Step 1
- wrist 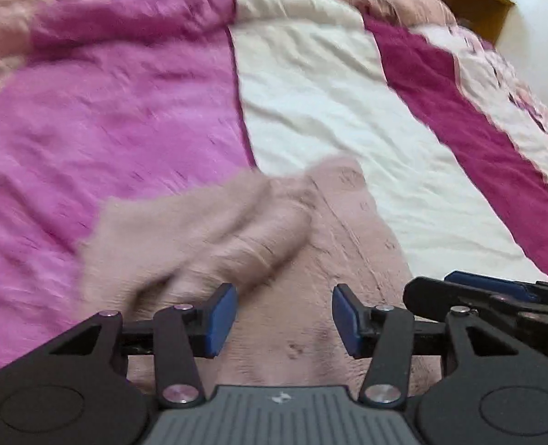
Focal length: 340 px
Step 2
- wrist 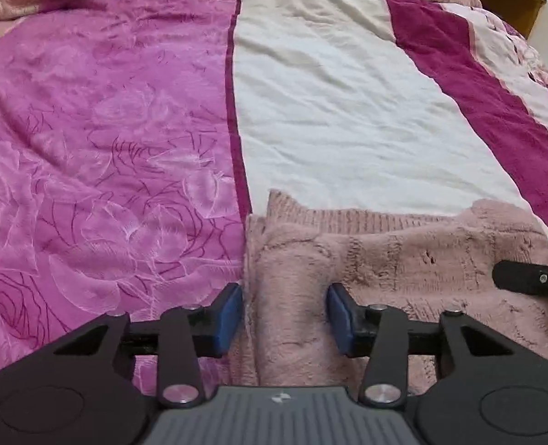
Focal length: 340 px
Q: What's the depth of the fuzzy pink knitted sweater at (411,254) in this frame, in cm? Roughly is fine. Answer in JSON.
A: {"result_cm": 17}
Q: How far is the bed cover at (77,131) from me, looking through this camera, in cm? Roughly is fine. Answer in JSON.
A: {"result_cm": 24}
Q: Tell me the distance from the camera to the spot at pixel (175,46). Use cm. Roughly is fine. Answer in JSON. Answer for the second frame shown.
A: {"result_cm": 38}
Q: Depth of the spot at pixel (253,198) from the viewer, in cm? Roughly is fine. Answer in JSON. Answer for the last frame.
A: {"result_cm": 22}
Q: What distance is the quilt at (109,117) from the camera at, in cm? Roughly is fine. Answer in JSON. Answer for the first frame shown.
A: {"result_cm": 37}
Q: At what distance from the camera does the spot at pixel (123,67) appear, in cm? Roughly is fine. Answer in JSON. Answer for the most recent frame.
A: {"result_cm": 33}
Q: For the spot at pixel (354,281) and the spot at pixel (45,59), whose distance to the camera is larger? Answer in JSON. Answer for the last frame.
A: {"result": "spot at pixel (45,59)"}
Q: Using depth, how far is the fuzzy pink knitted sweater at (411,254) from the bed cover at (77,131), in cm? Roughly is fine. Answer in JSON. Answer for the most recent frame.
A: {"result_cm": 26}
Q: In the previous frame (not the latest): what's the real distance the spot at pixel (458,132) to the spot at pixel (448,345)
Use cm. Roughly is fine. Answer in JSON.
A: {"result_cm": 49}
